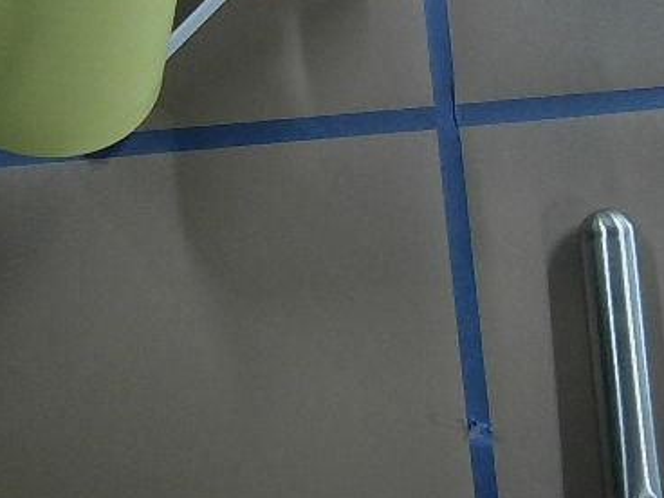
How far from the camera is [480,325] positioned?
351mm

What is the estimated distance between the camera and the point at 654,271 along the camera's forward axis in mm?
351

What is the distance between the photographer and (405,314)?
1.154 feet

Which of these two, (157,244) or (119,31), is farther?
(157,244)

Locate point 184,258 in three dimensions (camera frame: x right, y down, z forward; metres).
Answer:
(-0.060, 0.004, 0.352)

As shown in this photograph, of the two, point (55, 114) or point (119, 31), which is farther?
point (55, 114)

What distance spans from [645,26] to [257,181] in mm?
180

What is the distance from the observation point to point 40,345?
35.1 cm

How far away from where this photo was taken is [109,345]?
0.35m

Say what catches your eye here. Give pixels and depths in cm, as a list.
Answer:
- metal rod [628, 435]: 34.0 cm

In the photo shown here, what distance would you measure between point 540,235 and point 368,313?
0.08 m

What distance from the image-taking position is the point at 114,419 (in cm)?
35.1

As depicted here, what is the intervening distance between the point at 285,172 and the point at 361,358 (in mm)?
84

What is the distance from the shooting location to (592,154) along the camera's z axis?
0.35 meters

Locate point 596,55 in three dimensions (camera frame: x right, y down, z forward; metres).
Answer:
(0.114, -0.084, 0.353)

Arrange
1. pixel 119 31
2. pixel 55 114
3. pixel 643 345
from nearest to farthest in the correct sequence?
pixel 119 31
pixel 55 114
pixel 643 345

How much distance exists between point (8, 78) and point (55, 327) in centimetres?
14.7

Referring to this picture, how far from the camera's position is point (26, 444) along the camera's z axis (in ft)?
1.15
